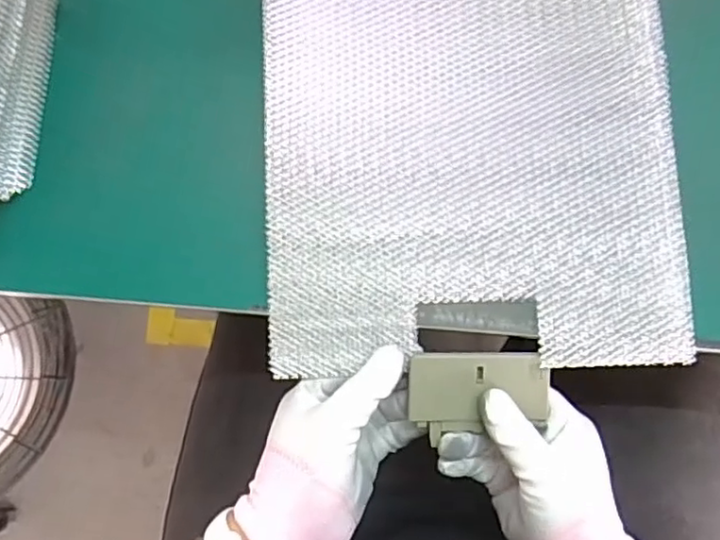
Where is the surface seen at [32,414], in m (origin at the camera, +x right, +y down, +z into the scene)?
(-0.495, 0.219, 0.964)

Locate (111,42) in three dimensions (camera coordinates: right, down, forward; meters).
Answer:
(-0.168, -0.154, 0.431)

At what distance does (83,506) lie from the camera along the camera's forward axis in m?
1.101

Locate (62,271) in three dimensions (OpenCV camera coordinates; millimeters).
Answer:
(-191, 1, 411)

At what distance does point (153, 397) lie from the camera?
1.129 m

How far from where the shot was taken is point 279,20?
15.70 inches

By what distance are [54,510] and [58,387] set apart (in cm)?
25.8

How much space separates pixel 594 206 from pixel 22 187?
1.152 feet

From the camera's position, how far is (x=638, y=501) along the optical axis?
0.497m

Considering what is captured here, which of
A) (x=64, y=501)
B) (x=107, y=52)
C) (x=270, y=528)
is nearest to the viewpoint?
(x=270, y=528)

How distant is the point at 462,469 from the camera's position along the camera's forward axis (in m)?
0.391

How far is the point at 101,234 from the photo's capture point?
1.375ft

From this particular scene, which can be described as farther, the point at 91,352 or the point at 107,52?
the point at 91,352

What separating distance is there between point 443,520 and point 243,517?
0.225 metres

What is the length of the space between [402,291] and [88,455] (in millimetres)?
937

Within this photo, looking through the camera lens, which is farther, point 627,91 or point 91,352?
point 91,352

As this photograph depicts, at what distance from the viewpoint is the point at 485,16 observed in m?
0.402

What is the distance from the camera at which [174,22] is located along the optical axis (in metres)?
0.449

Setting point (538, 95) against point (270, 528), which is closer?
point (270, 528)

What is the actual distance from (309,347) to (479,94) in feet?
0.622

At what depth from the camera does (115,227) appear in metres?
0.423

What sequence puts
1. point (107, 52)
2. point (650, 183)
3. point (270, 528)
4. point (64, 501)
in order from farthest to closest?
point (64, 501)
point (107, 52)
point (650, 183)
point (270, 528)

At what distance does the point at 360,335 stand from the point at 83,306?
2.786 ft
